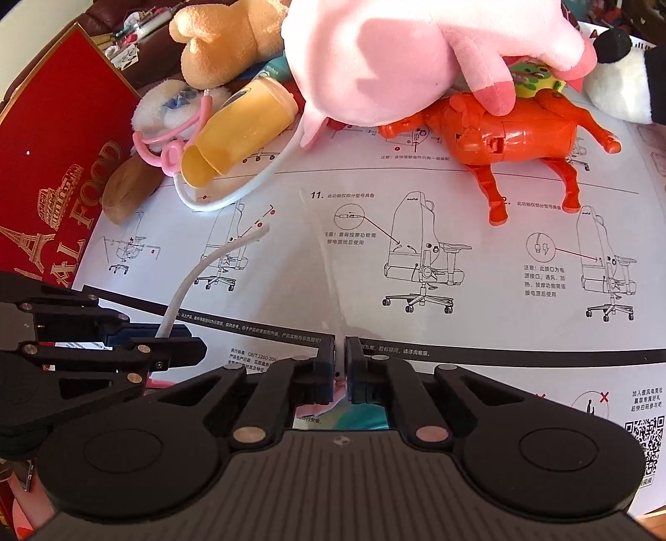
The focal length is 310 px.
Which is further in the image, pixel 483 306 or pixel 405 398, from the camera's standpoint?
pixel 483 306

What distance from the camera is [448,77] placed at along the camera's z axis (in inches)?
6.17

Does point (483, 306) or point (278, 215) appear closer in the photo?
point (483, 306)

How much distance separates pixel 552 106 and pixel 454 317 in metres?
0.152

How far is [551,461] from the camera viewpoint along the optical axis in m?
0.041

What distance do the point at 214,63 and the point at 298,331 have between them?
27.3 centimetres

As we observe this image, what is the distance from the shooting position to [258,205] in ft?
0.782

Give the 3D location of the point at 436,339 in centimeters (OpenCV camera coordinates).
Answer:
(5.3, 3.9, 16.8)

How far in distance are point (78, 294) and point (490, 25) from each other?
277 mm

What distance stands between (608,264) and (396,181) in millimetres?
164

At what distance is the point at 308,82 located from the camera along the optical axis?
16.9cm

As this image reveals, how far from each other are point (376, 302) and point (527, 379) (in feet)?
0.333

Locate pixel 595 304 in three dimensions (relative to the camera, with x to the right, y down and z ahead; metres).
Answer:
(0.158, 0.022, 0.146)

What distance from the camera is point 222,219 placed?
244mm

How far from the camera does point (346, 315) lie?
187 mm

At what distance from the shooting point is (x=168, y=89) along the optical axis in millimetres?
269

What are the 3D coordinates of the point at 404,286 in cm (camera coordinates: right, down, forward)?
(3.7, 1.0, 18.4)

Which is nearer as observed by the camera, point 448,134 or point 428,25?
point 428,25

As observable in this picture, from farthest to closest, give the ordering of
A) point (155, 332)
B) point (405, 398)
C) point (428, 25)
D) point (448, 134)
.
1. point (448, 134)
2. point (155, 332)
3. point (428, 25)
4. point (405, 398)

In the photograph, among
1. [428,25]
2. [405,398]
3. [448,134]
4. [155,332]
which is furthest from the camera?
[448,134]

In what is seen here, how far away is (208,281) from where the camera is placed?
0.223m

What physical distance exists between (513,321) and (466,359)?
3.6 centimetres

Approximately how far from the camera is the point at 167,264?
9.56 inches
